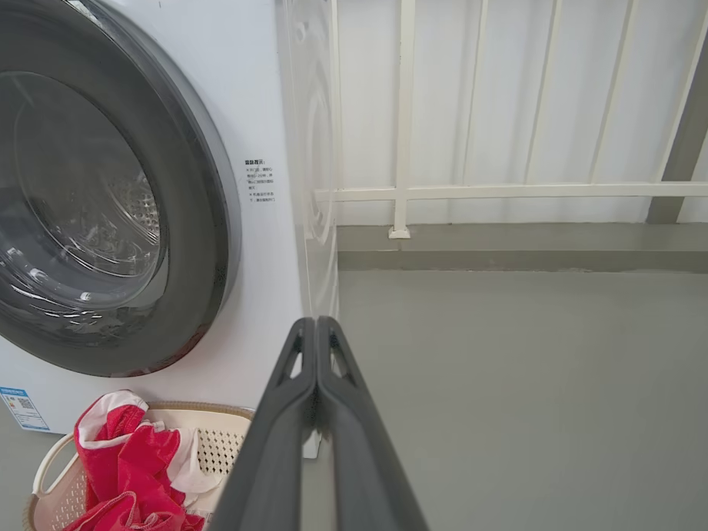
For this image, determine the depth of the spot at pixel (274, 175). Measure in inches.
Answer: 15.6
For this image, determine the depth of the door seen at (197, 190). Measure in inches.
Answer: 14.2
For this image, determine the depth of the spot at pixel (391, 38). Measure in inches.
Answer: 43.9
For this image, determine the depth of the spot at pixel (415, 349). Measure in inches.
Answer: 34.4
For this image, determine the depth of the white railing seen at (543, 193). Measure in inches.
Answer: 48.4
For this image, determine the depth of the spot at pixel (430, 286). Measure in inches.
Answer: 44.4
